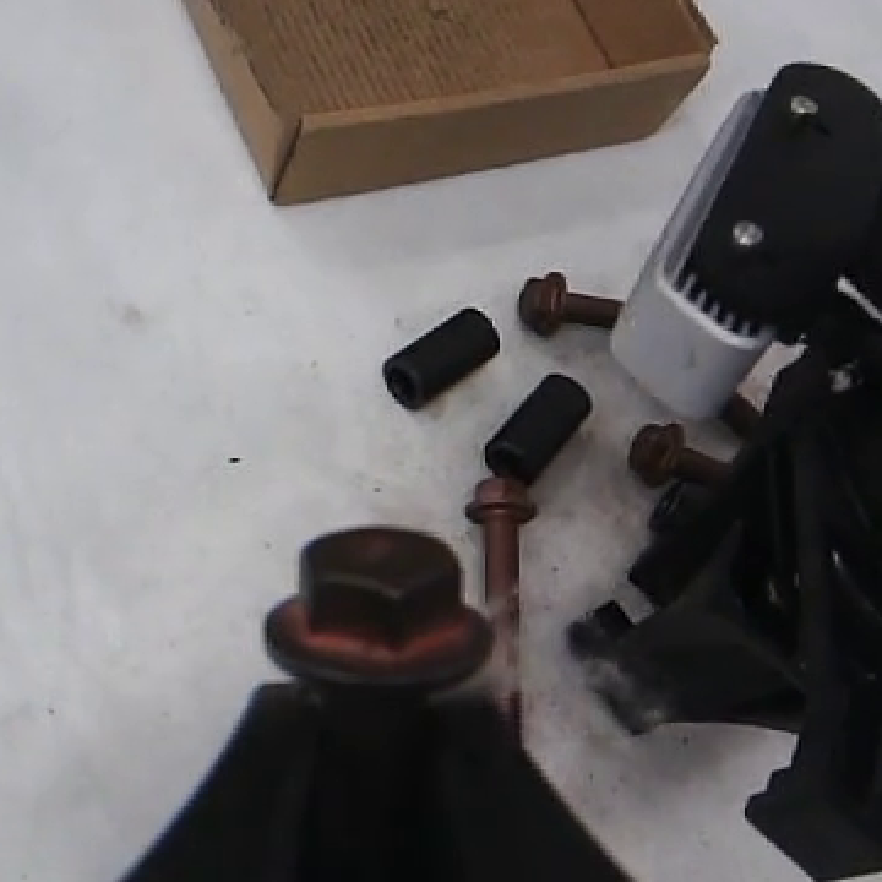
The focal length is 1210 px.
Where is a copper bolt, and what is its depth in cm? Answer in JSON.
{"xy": [378, 616], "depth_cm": 10.5}
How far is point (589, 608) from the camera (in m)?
0.35
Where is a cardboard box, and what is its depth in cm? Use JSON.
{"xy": [427, 30], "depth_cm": 43.9}
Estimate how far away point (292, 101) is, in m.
0.41
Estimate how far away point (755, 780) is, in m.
0.34
